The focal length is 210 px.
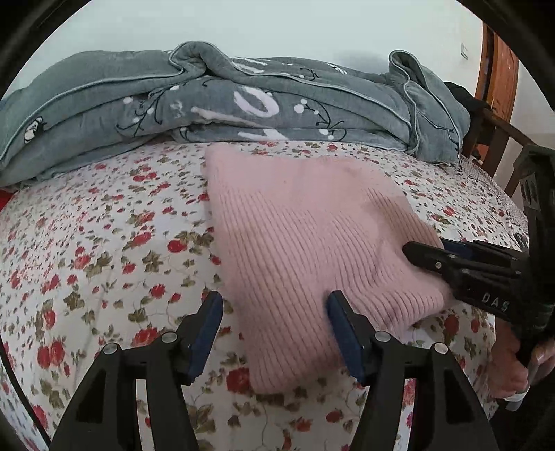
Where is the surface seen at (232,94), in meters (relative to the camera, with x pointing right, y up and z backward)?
(-0.080, 0.283, -0.334)

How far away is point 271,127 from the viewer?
39.9 cm

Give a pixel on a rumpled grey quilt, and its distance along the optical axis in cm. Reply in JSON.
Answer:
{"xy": [243, 103], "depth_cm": 34.8}

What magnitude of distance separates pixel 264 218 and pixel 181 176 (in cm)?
20.3

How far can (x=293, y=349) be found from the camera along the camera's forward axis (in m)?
0.10

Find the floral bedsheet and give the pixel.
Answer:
[87, 242]

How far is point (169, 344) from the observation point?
0.223ft

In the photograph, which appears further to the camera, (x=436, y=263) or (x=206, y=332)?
(x=436, y=263)

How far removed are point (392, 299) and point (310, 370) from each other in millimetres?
67

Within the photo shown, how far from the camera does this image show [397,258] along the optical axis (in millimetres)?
145

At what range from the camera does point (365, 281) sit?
12.8 centimetres

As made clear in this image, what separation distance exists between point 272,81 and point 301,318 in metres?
0.46

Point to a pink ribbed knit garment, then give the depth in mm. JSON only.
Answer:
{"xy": [305, 242], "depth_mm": 140}

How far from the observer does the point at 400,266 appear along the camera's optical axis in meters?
0.14

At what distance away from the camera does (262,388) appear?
96 mm

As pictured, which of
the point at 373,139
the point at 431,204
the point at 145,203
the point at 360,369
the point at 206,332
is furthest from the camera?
the point at 373,139

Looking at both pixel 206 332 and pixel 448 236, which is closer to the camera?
pixel 206 332

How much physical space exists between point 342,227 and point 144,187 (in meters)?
0.27

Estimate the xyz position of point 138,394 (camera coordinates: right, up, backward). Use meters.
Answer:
(-0.085, -0.097, -0.087)

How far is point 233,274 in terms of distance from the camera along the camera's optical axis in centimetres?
13.3
